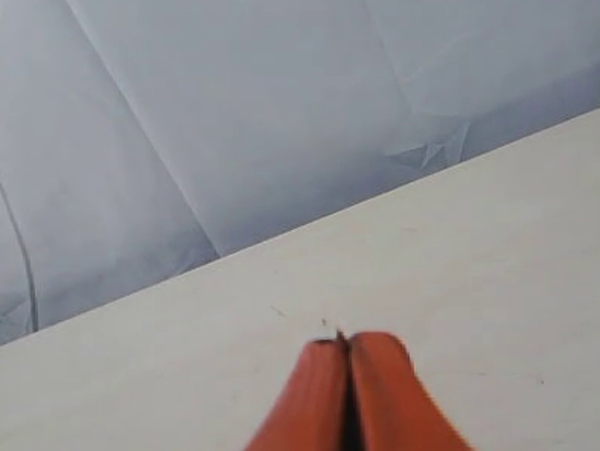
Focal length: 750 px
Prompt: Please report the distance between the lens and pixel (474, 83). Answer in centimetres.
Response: Looks like 69.4 cm.

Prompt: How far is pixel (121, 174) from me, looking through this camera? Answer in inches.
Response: About 28.3 in from the camera.

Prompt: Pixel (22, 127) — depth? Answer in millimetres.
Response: Estimated at 692 mm.

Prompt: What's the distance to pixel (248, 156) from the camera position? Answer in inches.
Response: Pixel (248, 156) sits about 28.3 in away.

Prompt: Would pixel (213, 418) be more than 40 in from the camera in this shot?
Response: no

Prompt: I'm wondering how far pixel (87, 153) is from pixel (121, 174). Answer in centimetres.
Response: Close to 3.5 cm.

